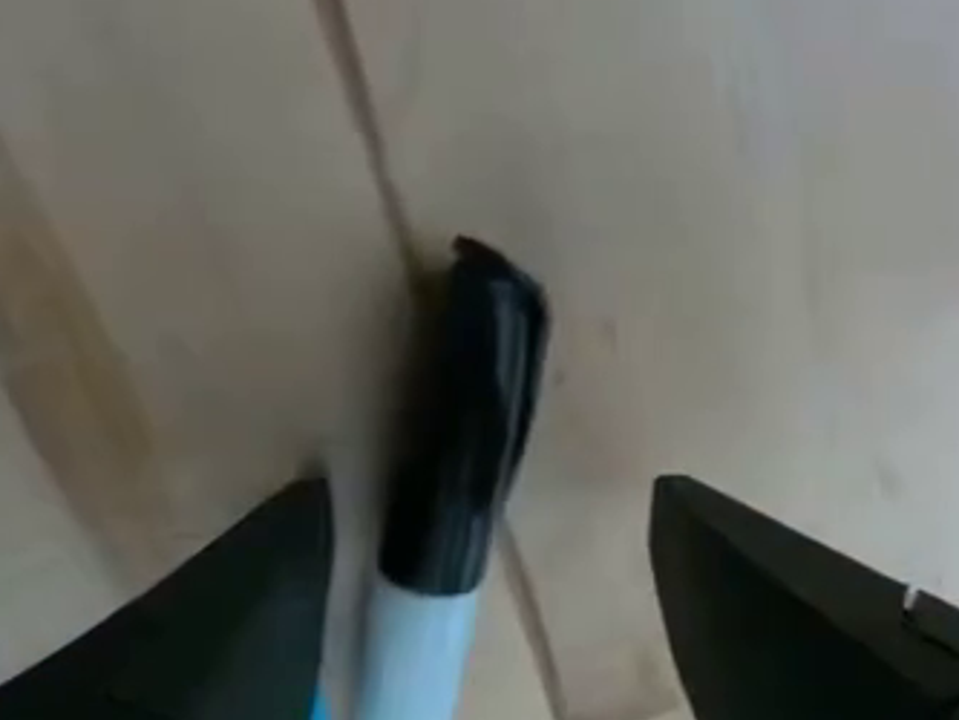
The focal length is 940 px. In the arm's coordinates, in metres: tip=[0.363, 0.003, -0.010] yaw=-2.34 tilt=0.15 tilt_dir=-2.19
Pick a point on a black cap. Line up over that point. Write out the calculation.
Black cap: pixel (447, 479)
Where the gripper would land: (508, 525)
Error right in the picture ~ -0.008 m
Error up in the picture ~ 0.010 m
Picture right, in the arm's axes = (cos(yaw), sin(yaw)) = (cos(-2.34), sin(-2.34)) = (-0.696, -0.718)
Picture up, in the arm's axes = (-sin(yaw), cos(yaw)) = (0.718, -0.696)
Move = error right * picture right + error up * picture up = -0.008 * (-0.696, -0.718) + 0.010 * (0.718, -0.696) = (0.013, -0.001) m
Target = tip + move = (0.363, 0.003) + (0.013, -0.001) = (0.376, 0.002) m
Distance to move = sqrt(0.013**2 + (-0.001)**2) = 0.013 m
Lined up before the move (within 0.02 m)? 0.013 < 0.02, so yes
